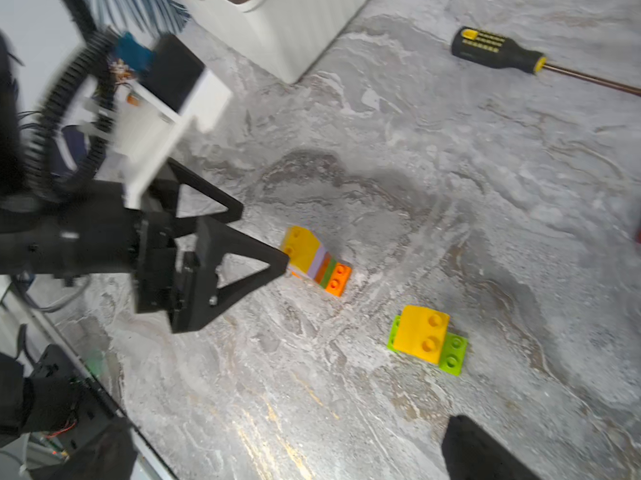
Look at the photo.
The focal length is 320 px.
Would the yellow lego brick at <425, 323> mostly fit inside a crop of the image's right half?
Yes.
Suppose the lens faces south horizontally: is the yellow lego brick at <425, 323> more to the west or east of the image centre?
West.
